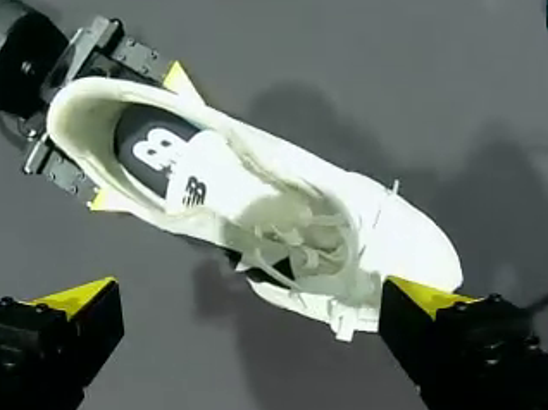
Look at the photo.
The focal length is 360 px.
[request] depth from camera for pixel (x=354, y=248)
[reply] approximately 19.9 centimetres
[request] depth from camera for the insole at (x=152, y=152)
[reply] approximately 24.3 centimetres
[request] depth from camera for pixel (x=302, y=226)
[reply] approximately 20.3 centimetres
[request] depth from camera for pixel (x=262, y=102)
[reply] approximately 28.2 centimetres
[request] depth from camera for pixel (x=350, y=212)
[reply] approximately 19.7 centimetres
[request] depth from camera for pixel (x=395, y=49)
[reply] approximately 27.6 centimetres
